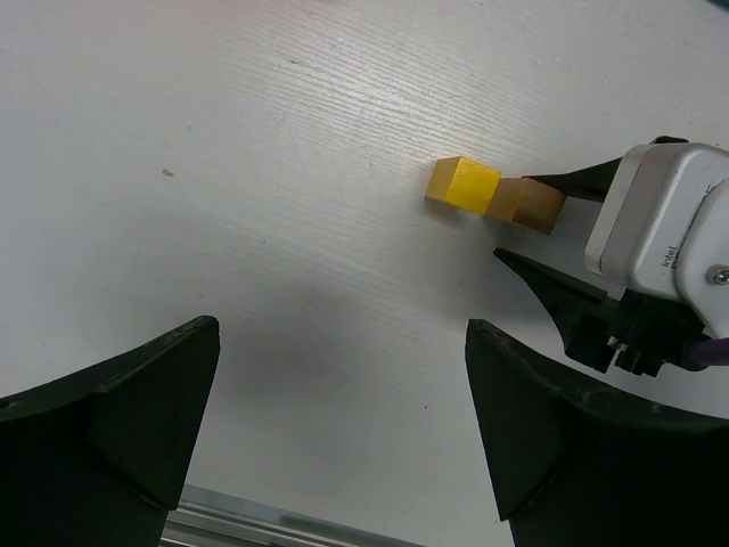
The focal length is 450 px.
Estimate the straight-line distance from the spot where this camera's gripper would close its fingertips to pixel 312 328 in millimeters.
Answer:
153

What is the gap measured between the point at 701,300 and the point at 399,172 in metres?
0.187

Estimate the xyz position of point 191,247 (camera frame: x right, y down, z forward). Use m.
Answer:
(-0.104, -0.019, 0.284)

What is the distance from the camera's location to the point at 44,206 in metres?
0.273

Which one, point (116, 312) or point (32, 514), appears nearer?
point (32, 514)

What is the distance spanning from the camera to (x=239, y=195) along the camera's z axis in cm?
27.9

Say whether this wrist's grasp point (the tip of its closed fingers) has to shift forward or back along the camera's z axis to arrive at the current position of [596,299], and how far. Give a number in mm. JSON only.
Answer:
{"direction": "forward", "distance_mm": 50}

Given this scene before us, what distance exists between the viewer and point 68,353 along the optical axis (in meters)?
0.293

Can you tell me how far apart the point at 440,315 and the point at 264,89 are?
18.1 cm

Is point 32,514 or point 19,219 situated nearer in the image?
point 32,514

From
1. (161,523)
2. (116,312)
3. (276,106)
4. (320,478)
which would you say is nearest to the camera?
(161,523)

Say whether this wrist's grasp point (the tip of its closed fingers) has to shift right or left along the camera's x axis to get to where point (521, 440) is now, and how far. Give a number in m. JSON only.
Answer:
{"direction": "right", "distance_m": 0.042}

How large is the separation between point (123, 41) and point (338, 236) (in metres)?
0.169

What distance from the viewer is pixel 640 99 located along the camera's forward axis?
0.281 metres

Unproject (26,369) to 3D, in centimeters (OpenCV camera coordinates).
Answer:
(-21.9, 6.1, 29.4)

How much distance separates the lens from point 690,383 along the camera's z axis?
0.324 metres

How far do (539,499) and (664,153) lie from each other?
10.3 cm

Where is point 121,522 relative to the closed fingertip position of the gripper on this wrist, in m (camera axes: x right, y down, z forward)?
(-0.043, 0.033, -0.059)

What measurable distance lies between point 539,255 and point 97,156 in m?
0.287

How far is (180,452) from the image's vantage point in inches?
4.70

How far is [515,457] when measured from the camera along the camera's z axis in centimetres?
10.1

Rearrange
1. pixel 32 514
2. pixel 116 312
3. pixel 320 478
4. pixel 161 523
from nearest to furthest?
pixel 32 514, pixel 161 523, pixel 116 312, pixel 320 478

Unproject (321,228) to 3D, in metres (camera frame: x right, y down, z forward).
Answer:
(-0.022, -0.031, 0.286)

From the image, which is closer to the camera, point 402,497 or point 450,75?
point 450,75

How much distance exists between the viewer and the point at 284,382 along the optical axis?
1.004 feet

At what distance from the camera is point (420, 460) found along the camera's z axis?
325 mm

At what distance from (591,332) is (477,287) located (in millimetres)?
114
